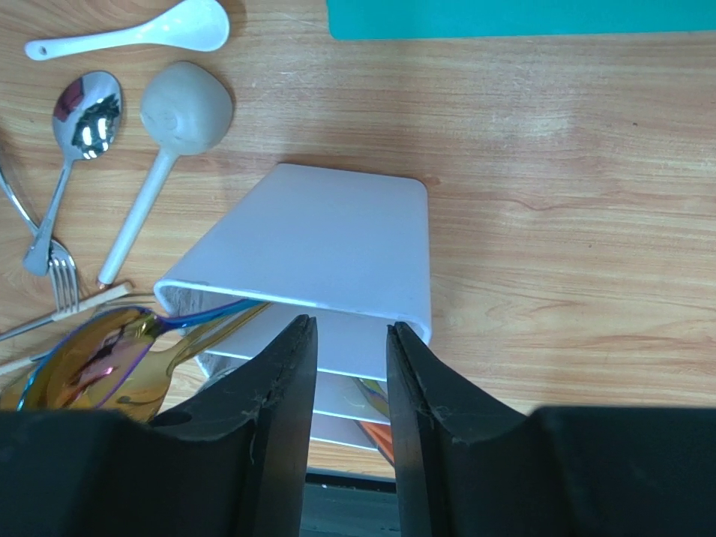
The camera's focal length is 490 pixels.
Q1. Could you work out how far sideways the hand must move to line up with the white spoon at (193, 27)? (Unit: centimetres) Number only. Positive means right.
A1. -8.0

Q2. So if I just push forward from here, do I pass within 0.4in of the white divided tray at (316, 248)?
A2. no

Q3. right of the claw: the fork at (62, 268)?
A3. no

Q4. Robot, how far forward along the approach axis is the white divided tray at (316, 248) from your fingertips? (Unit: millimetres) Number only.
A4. 45

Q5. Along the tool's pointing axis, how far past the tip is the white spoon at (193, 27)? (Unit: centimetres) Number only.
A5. 16.5

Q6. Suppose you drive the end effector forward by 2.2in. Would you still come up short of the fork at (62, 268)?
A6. yes

